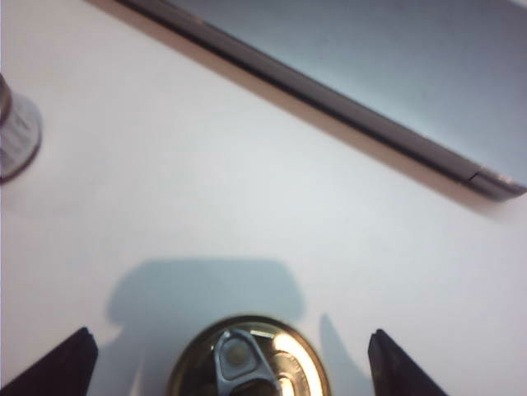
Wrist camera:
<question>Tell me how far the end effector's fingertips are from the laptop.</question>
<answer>7 in</answer>
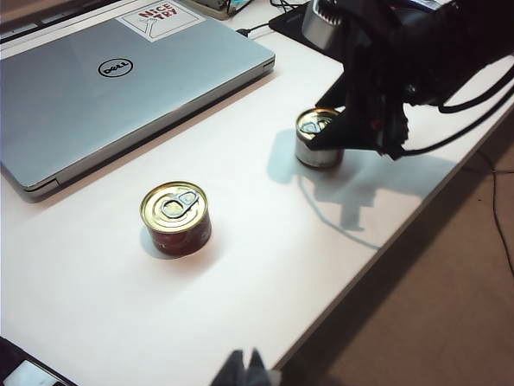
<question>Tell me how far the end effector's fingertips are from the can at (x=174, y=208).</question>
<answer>10 in</answer>
